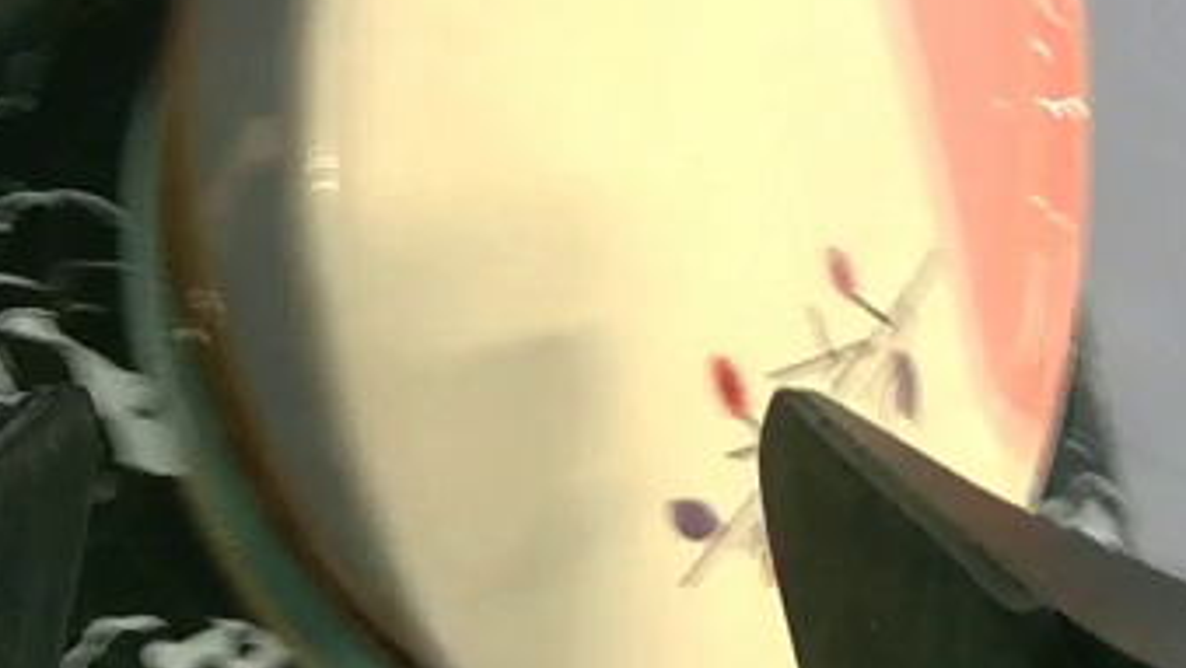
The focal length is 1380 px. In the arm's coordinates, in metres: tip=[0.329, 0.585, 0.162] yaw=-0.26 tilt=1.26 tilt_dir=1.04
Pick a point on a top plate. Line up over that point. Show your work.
Top plate: at (690, 68)
Where the gripper would land: (378, 426)
Gap right in the picture ≈ 0.051 m
Gap up in the picture ≈ 0.055 m
Picture right, in the arm's axes = (cos(yaw), sin(yaw)) = (cos(-0.26), sin(-0.26)) = (0.966, -0.257)
Picture up, in the arm's axes = (-sin(yaw), cos(yaw)) = (0.257, 0.966)
Move = gap right * picture right + gap up * picture up = 0.051 * (0.966, -0.257) + 0.055 * (0.257, 0.966) = (0.063, 0.040) m
Target = tip + move = (0.329, 0.585) + (0.063, 0.040) = (0.392, 0.625) m
Distance to move = sqrt(0.063^2 + 0.040^2) = 0.075 m
Already lined up (within 0.02 m)? 0.075 >= 0.02, so no
